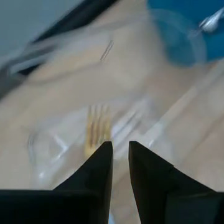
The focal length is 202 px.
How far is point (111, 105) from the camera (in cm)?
22.5
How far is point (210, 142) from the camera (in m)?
0.207
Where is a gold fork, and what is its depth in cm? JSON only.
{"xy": [98, 127], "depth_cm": 21.8}
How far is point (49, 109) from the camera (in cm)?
22.9
